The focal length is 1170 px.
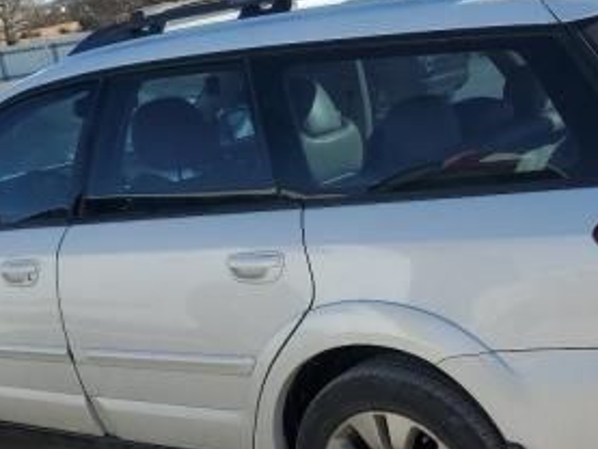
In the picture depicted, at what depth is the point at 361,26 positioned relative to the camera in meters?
3.62

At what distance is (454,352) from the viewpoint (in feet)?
10.5

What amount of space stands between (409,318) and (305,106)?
0.83 metres

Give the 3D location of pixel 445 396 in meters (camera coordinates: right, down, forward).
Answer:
(0.42, 0.48, 3.27)

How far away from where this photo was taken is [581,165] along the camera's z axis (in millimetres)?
3060

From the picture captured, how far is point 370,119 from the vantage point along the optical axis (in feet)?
11.7

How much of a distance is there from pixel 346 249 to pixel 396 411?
0.50 metres

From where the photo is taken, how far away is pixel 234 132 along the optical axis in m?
3.88

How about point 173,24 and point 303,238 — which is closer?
point 303,238

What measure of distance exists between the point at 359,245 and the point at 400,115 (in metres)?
0.42

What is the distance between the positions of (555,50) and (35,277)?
2.16 metres

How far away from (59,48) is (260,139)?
153 feet

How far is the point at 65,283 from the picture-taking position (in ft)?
14.0

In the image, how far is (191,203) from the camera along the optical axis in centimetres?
393

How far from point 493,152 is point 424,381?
68 centimetres

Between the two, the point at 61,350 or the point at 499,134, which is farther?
the point at 61,350

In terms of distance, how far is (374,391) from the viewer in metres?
3.40

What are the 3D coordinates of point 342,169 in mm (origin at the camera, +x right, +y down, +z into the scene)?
(133, -166, 3586)

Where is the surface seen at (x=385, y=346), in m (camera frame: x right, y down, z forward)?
(0.25, 0.35, 3.37)

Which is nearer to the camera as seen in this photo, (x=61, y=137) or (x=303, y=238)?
(x=303, y=238)

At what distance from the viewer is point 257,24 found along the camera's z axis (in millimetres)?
3941
